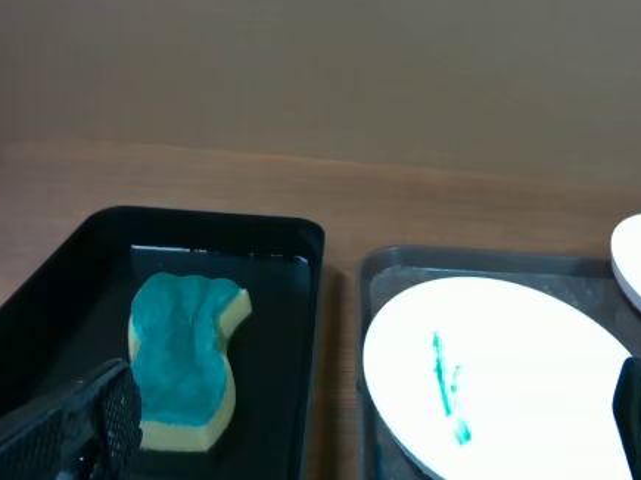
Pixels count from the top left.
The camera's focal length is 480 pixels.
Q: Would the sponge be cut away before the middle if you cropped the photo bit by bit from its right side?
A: no
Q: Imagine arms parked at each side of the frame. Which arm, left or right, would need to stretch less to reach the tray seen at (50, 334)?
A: left
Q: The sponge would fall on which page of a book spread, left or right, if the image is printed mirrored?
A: right
